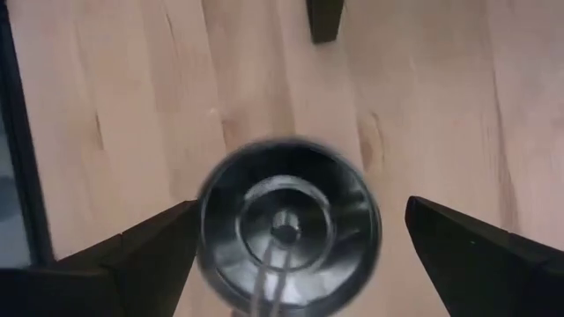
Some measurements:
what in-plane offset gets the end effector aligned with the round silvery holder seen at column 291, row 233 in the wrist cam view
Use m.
Shift 0.006 m to the left and 0.017 m down.
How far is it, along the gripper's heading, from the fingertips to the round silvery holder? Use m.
0.008 m.
